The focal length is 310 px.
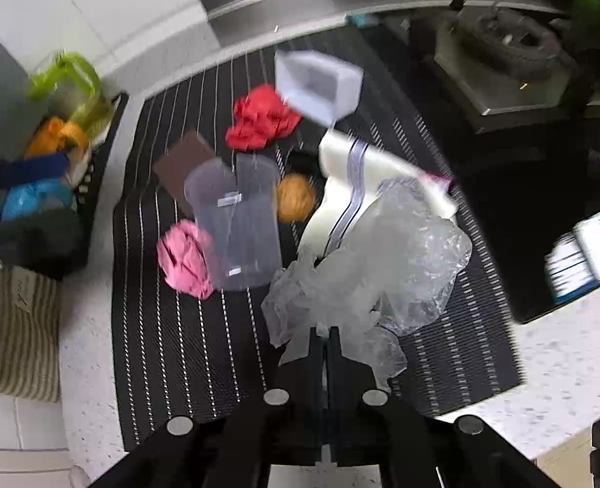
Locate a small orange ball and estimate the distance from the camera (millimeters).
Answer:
[295, 197], 217 millimeters

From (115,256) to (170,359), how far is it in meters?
0.126

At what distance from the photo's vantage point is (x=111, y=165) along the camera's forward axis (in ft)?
1.094

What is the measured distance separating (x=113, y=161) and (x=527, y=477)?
0.445m

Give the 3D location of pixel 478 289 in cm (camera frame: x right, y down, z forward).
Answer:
(11.4, 2.8, 17.2)

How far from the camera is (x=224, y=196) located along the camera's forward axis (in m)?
0.183

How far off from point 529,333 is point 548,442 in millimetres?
79

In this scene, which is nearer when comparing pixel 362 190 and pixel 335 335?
pixel 335 335

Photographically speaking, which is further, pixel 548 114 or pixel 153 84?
pixel 153 84

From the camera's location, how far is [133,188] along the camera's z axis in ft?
0.972

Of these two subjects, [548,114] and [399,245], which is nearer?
[399,245]

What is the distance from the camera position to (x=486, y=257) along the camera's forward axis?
0.582 feet

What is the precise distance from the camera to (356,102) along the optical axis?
9.65 inches

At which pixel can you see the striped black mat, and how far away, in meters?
(160, 338), 0.217 meters

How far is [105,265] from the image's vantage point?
0.265m

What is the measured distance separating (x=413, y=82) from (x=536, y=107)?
4.84 inches

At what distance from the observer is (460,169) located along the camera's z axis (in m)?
0.204

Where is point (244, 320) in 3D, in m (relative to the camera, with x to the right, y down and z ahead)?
(-0.039, 0.052, 0.205)

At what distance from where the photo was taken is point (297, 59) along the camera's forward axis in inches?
9.30

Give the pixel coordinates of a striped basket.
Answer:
(14, 338)

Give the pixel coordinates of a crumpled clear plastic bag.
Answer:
(370, 263)
